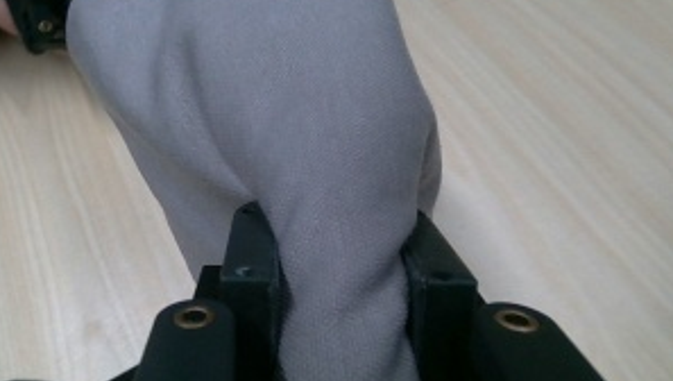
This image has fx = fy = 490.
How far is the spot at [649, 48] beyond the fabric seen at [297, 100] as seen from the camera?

~20.7 cm

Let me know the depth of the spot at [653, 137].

~26.3 cm

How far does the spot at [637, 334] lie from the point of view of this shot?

~21.2 cm

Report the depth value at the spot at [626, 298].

~21.9 cm

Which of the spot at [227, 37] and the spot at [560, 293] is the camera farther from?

the spot at [560, 293]

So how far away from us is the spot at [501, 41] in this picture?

~29.7 cm

